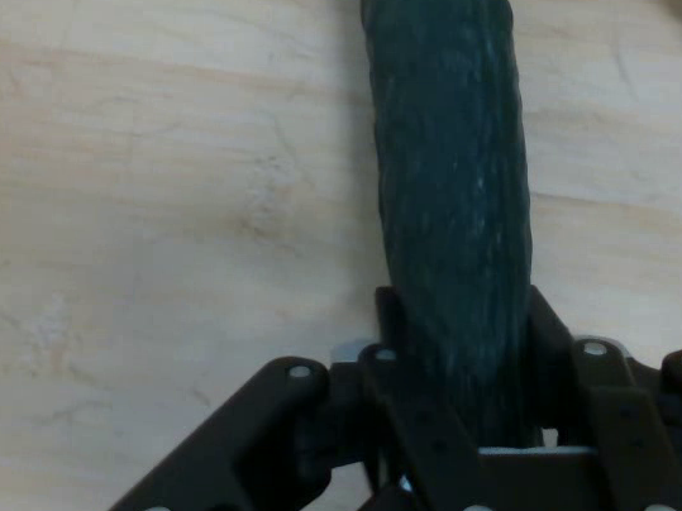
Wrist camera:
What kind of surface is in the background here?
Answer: It's a light-coloured wooden surface with visible grain.
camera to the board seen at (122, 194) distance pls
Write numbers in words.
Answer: nine inches
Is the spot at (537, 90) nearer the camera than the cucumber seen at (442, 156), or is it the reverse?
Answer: the cucumber seen at (442, 156)
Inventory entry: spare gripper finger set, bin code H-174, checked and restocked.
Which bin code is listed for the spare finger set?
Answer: The bin code listed is H-174.
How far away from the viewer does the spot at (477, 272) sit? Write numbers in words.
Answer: seven inches
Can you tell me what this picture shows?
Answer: A black robotic gripper is closed around a long, dark green cucumber over a pale wooden surface.
